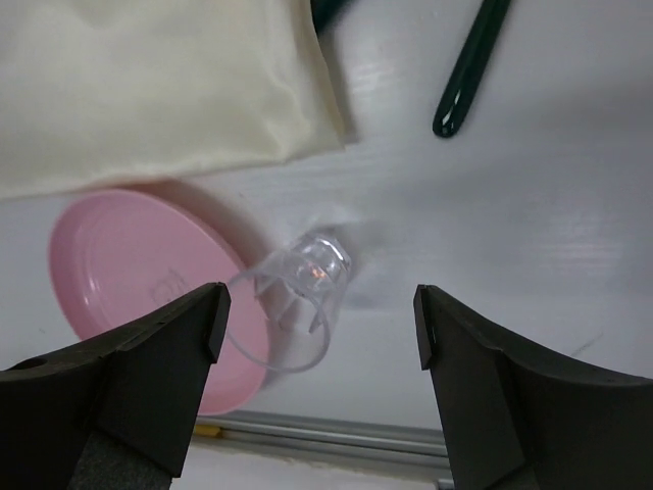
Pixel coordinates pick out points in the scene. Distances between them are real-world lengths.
The point at column 219, row 298 and the point at column 156, row 354 sit about 5.1 centimeters from each other.
The point at column 190, row 330 and the point at column 410, row 252 sit about 15.5 centimeters from each other.
The point at column 171, row 466 and the point at column 118, row 54 sit about 24.4 centimeters from each other.
Relative to the camera, the point at column 171, row 466 sits at a depth of 10.7 centimeters.
Out of the point at column 537, row 172 and the point at column 410, row 252, the one further from the camera is the point at column 410, row 252.
Measured from the camera, the point at column 118, row 54 sits behind the point at column 190, row 330 by 12.8 centimeters.
As far as I can tell, the point at column 156, row 354 is 9.8 centimeters from the camera.
